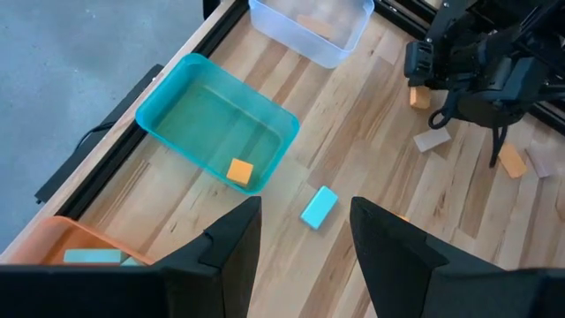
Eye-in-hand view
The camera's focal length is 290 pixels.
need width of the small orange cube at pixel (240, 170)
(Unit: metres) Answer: About 0.029m.
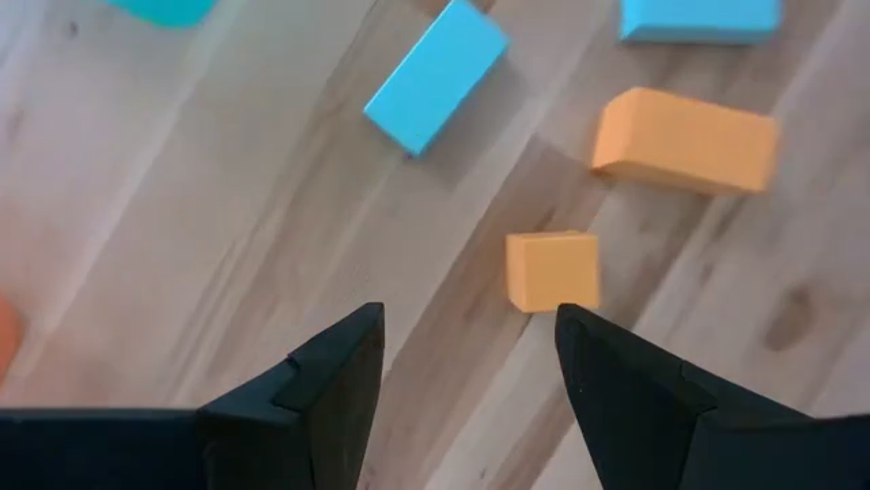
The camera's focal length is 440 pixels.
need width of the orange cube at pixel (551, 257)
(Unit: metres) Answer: About 0.037m.
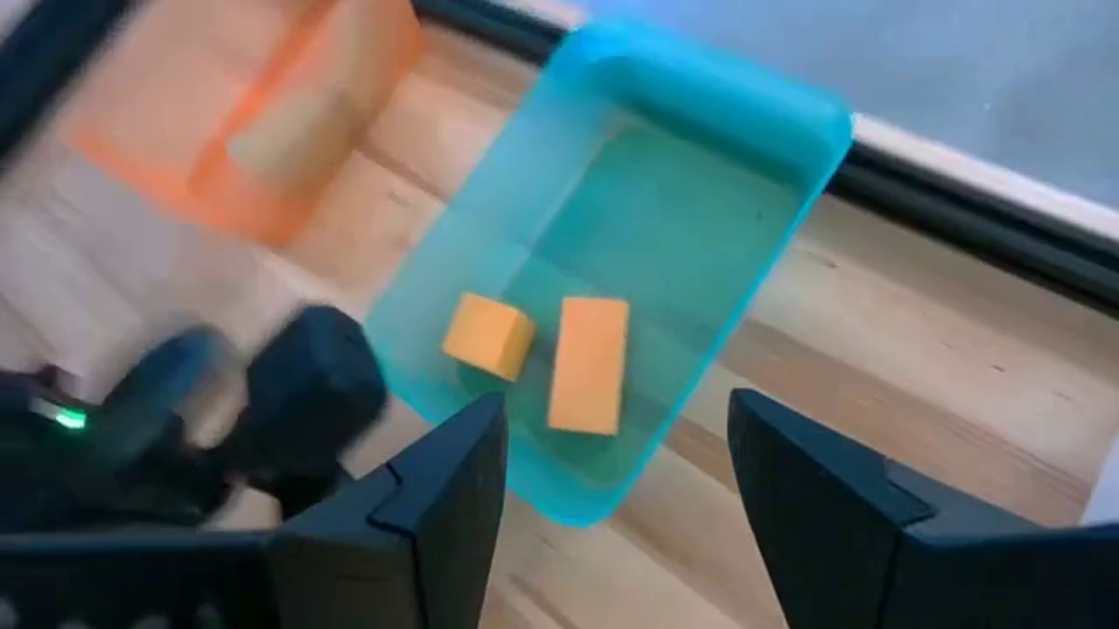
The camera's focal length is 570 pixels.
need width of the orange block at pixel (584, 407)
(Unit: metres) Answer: About 0.032m.
